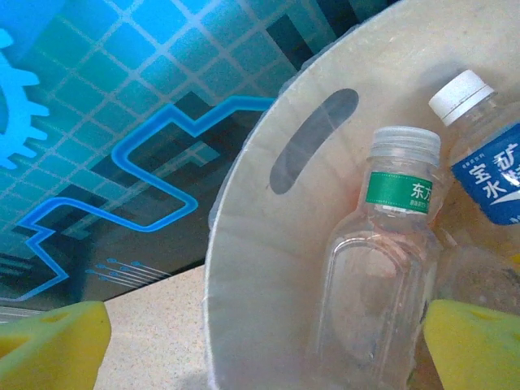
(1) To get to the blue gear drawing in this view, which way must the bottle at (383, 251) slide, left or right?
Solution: left
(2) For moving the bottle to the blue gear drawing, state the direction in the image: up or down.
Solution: up
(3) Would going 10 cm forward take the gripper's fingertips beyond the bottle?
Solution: yes
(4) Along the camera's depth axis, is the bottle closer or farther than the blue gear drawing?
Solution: closer
